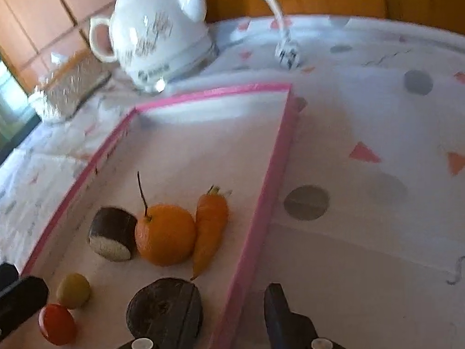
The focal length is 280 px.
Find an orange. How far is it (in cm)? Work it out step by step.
Location: (167, 229)
Edges: (165, 204), (165, 266)
Apparent span = 266 − 204 = 62 px
True span ≈ 3.7 cm
Distance from the camera = focal length × true span / apparent span = 280 × 3.7 / 62 = 16.7 cm
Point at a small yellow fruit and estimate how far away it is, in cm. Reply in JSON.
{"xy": [73, 294], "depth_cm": 17.1}
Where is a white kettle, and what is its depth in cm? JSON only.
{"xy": [157, 29], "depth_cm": 31.4}
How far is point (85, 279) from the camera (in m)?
0.183
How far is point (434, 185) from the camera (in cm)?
15.9
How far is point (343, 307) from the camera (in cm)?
13.5
